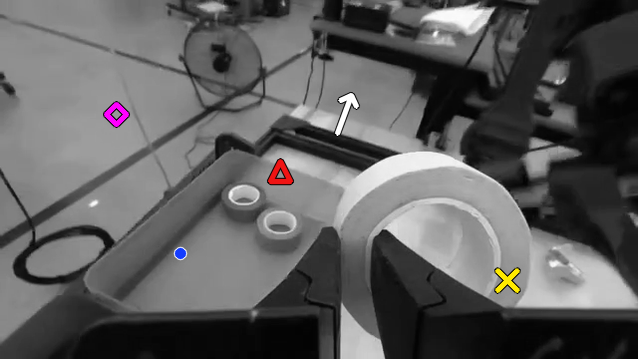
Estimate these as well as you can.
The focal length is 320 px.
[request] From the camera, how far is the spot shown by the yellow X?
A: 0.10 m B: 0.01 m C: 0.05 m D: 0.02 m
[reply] A: 0.10 m
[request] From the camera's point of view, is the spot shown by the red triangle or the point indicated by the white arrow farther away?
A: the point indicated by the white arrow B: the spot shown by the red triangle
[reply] A: the point indicated by the white arrow
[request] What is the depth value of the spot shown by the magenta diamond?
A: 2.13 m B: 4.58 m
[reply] A: 2.13 m
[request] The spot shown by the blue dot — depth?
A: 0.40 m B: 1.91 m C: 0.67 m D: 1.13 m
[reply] A: 0.40 m
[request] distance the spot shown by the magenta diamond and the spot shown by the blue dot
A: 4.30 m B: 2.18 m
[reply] B: 2.18 m
